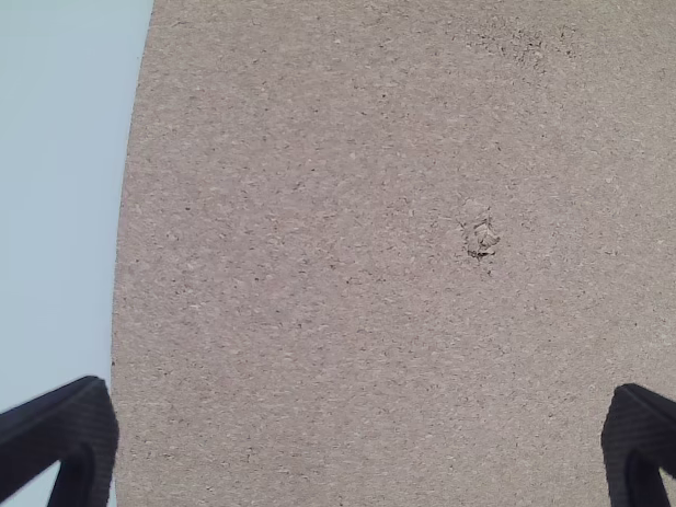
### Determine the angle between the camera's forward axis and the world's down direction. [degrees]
5°

